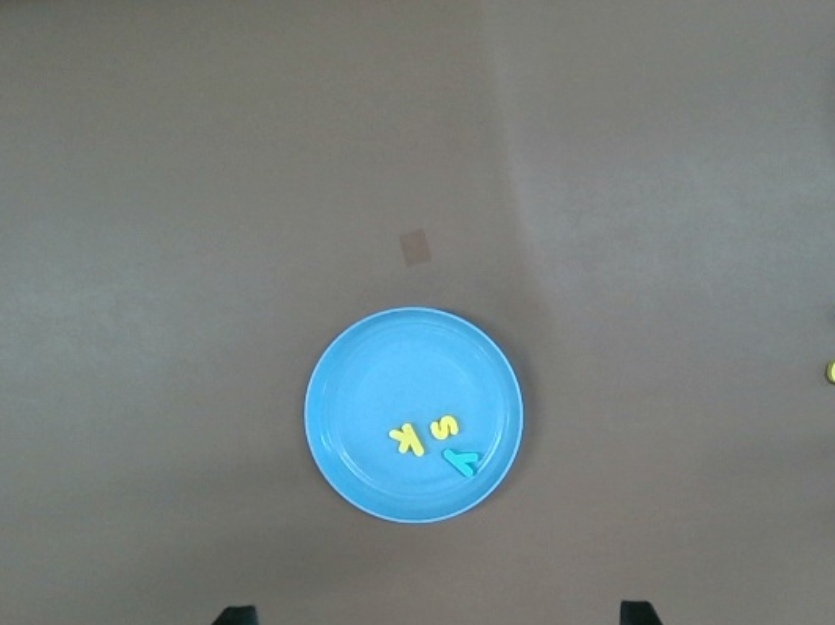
Can the hand, opened 30 centimeters, get around the blue plate at column 415, row 366? Answer in JSON.
Answer:
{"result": true}
Could you estimate how far the blue plate at column 415, row 366 is from the camera, in centimeters? Answer in JSON.
Answer:
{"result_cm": 57}
